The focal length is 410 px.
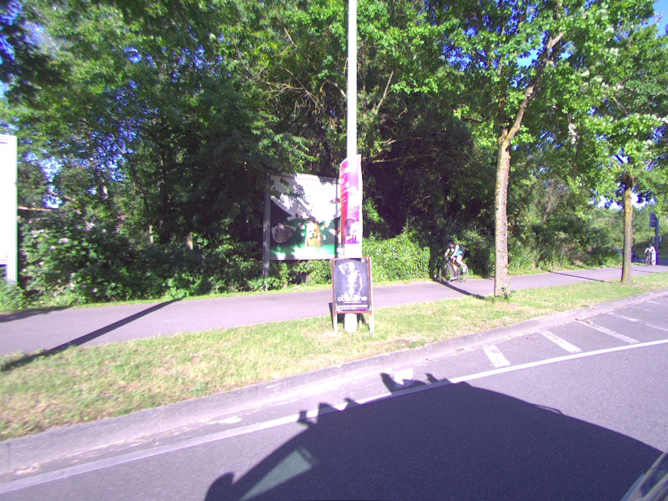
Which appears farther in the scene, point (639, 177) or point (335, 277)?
point (639, 177)

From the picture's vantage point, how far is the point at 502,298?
9.77 metres

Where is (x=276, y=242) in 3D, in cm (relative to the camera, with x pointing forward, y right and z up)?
(1363, -189, 24)

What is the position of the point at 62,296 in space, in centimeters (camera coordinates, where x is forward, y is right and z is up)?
(988, -635, -102)

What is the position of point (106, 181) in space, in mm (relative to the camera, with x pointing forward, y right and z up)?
(18461, -9976, 2910)

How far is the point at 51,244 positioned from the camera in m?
9.68

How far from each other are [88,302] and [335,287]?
664cm

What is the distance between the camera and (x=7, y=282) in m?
9.12

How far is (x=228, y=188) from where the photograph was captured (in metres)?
15.4

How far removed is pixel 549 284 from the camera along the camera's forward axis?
47.3 ft

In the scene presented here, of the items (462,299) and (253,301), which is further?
(462,299)

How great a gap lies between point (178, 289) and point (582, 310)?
10.0 metres

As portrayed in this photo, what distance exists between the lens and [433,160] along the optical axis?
60.1 ft

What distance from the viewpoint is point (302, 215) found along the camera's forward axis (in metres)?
14.2

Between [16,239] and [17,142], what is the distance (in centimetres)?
336

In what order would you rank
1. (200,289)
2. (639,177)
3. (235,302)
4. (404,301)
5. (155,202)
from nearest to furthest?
(235,302) < (404,301) < (200,289) < (155,202) < (639,177)

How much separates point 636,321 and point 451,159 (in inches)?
427

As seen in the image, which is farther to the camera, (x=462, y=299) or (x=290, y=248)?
(x=290, y=248)

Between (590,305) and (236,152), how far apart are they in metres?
9.40

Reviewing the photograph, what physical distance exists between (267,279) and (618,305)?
9712 mm

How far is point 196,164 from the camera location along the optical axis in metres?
12.3

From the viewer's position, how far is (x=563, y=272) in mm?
20051

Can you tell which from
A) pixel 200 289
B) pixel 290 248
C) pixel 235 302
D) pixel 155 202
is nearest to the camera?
pixel 235 302
